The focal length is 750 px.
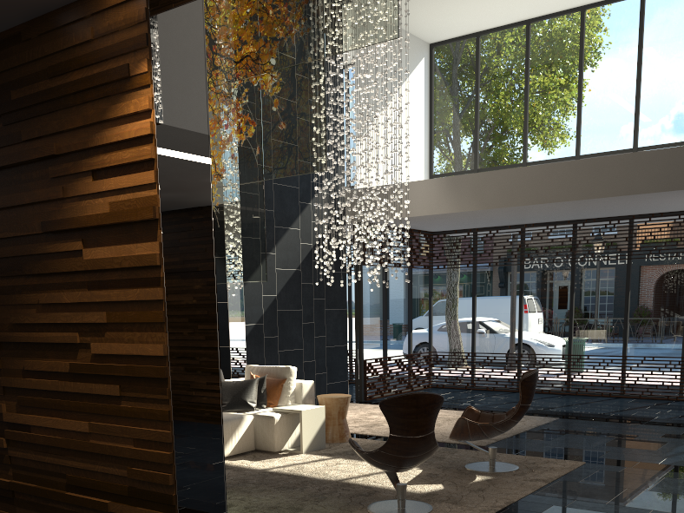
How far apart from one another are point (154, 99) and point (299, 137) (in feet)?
4.08

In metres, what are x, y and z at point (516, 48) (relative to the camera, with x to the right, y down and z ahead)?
(2.81, -3.23, 13.31)

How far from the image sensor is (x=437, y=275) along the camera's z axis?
13.9 meters

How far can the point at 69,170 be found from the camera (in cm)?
353

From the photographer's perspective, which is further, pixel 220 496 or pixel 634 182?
pixel 634 182

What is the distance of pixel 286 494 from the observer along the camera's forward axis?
5824 mm

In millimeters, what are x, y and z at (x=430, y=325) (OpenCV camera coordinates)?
(1619, 1246, 13882)

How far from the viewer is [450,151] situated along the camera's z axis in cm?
1389

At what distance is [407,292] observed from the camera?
1332 cm

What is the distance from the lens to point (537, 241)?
1284 centimetres

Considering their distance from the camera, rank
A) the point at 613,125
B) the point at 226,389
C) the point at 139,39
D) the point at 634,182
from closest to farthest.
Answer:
the point at 139,39 < the point at 226,389 < the point at 634,182 < the point at 613,125

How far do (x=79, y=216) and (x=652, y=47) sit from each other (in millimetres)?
10675

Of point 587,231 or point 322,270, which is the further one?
point 587,231

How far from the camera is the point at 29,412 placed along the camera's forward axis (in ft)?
12.4

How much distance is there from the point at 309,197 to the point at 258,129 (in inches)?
261

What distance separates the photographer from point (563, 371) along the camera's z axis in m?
12.3

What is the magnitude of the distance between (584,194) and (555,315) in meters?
3.02

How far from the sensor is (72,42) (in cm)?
352

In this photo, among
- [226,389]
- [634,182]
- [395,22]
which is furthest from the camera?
[634,182]

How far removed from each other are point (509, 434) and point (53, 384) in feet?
20.0

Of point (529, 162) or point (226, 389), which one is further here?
point (529, 162)

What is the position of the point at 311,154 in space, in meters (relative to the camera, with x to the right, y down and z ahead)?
(-0.17, -0.53, 4.33)

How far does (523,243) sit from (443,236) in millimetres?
1561
